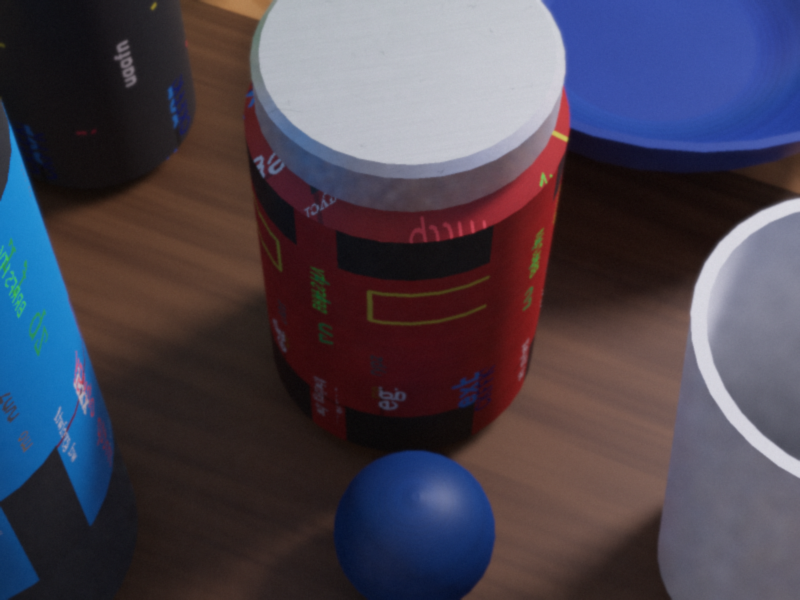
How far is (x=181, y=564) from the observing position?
1.193ft

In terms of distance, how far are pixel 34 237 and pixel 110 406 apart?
135 mm

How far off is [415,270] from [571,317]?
112 millimetres

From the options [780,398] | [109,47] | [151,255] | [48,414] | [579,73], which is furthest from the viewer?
[579,73]

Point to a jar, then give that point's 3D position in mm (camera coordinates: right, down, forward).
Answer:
[405,207], at (1, -19, 291)

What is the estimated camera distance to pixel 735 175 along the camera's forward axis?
436 millimetres

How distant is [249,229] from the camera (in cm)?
42.3

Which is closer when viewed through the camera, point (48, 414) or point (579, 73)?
point (48, 414)

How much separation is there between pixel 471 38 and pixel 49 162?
16.5 centimetres

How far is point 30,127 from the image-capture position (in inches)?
15.85

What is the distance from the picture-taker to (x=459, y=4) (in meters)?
0.307

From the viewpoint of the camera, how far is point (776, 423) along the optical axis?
0.355 metres

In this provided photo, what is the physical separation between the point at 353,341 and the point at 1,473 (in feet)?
0.295

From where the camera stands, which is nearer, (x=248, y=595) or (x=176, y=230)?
(x=248, y=595)

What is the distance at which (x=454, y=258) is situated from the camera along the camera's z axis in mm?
303

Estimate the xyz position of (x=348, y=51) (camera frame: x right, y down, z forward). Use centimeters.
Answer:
(-1.1, -5.3, 29.9)

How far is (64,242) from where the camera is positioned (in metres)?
0.420

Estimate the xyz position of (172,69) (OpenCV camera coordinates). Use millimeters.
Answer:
(-66, -67, 408)
